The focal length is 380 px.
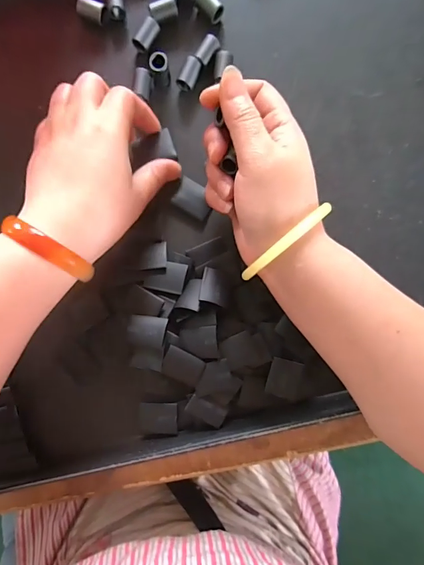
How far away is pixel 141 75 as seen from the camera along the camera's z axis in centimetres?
32.0

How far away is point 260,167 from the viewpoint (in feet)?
0.773

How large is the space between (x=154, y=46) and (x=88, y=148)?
0.132 m

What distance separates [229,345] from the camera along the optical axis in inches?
11.83

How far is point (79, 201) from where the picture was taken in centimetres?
24.7

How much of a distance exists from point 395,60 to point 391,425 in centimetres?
27.5

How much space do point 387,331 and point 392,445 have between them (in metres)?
0.099

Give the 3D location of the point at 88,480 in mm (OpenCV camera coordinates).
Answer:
(-116, 185, 327)

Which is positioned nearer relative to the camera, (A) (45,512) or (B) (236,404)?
(B) (236,404)

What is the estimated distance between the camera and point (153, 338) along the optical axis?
0.288m

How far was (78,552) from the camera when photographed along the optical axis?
357 millimetres

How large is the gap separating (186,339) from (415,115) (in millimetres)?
249

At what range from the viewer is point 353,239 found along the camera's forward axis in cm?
31.6

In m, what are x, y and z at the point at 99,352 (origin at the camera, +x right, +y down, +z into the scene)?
(-0.094, 0.060, 0.311)

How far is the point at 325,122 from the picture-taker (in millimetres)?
321

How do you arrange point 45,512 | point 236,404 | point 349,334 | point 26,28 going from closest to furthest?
1. point 349,334
2. point 236,404
3. point 26,28
4. point 45,512

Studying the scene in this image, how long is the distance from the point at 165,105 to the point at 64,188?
0.419 feet

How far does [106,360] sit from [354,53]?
1.013 feet

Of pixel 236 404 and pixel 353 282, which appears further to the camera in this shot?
pixel 236 404

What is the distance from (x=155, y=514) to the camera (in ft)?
1.215

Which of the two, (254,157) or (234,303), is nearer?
(254,157)

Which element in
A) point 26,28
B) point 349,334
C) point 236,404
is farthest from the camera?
point 26,28

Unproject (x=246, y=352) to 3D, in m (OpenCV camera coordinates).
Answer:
(0.027, 0.058, 0.302)
